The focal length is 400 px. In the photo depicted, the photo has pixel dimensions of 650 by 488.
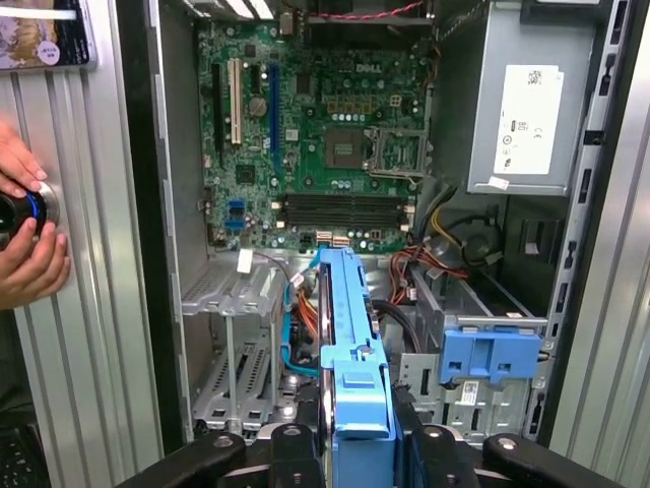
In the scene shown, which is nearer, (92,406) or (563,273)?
(563,273)

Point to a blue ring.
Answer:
(34, 204)

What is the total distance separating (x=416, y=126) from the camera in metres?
0.435

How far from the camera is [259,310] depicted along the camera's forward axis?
14.07 inches

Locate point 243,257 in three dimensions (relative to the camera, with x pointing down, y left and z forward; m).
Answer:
(0.009, 0.087, 0.431)

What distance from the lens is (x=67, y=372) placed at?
560mm

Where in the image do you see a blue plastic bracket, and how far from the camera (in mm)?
[493, 351], 341 mm

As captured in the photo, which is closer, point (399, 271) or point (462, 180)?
point (462, 180)

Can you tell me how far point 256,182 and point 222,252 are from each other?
0.323 feet

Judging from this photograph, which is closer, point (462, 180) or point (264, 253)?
point (462, 180)

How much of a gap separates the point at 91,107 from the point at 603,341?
70.2cm

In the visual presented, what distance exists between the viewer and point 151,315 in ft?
1.102

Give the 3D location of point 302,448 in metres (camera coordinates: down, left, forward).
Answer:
(0.051, 0.006, 0.102)

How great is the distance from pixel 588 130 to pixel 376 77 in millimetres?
214

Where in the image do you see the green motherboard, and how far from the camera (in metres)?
(325, 113), 0.437 metres

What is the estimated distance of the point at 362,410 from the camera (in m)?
0.131

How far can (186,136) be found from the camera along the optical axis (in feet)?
1.310

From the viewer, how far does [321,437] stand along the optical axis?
13.2cm

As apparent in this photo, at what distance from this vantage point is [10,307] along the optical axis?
19.96 inches

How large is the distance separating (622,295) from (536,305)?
0.236m
